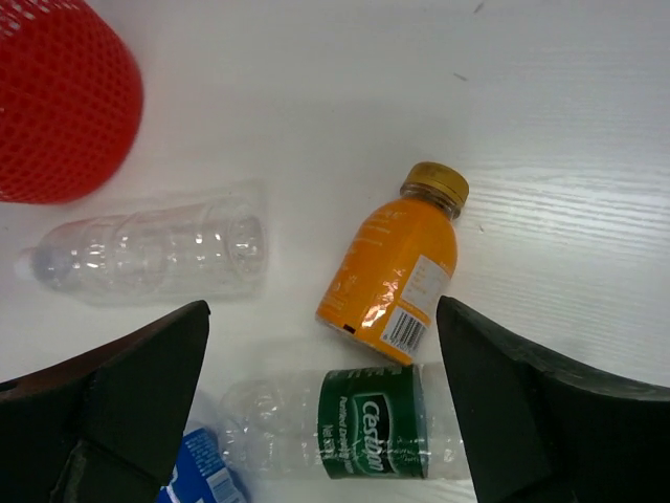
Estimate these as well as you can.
Since the colourful blue label seen at <203, 479> won't move, the green label seen at <371, 409> must go to the left in the image to meet it.
In this photo, the way the colourful blue label seen at <203, 479> must go, left or right, to reach the orange-filled bottle is right.
The way the orange-filled bottle must go, vertically in the frame, to land at the green label seen at <371, 409> is down.
The way the orange-filled bottle must go, vertically in the frame, to land at the colourful blue label seen at <203, 479> is down.
